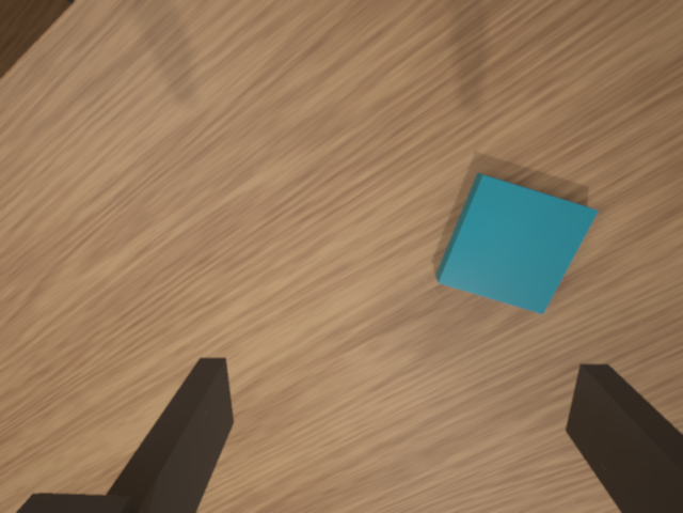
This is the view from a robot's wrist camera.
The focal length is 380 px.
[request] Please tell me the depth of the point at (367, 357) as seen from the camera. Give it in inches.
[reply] 8.7 inches
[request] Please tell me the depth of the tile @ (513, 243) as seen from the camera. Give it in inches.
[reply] 7.2 inches
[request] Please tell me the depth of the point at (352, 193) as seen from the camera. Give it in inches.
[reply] 7.5 inches
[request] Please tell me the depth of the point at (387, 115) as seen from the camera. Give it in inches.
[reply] 7.0 inches
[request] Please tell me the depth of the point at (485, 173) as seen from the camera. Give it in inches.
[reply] 7.2 inches
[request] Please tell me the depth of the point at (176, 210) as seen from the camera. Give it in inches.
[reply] 7.9 inches
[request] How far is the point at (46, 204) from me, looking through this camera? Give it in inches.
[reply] 8.0 inches
